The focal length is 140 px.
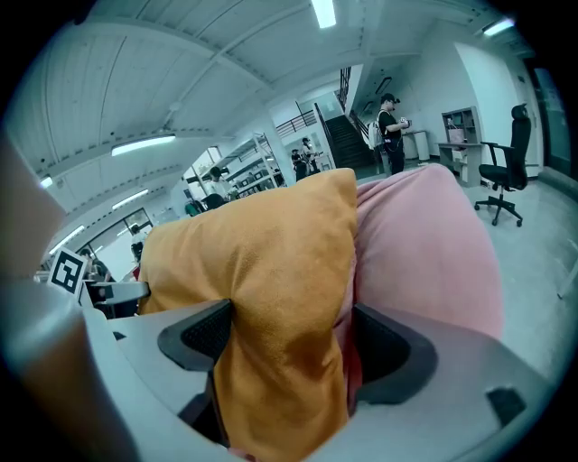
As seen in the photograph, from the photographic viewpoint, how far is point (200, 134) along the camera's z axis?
2.424 m

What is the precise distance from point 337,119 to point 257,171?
6397 mm

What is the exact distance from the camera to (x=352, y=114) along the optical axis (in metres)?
4.457

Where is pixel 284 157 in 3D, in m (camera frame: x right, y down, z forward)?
(-0.109, -1.663, 2.728)

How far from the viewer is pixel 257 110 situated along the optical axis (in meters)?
2.300

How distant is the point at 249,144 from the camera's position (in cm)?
254.2

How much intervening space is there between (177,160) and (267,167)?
3020 mm

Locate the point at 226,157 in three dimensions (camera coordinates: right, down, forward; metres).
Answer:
(-1.406, -1.694, 2.622)

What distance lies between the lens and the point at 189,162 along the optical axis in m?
3.425

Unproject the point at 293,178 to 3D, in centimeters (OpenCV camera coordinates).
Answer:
(6.9, -125.9, 293.9)

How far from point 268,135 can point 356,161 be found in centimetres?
329.5

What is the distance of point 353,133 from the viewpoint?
4.869 metres

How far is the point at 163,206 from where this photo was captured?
402.8 centimetres

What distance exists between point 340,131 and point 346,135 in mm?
534

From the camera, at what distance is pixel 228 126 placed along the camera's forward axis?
8.718 feet

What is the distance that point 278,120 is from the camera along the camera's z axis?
253.56 inches
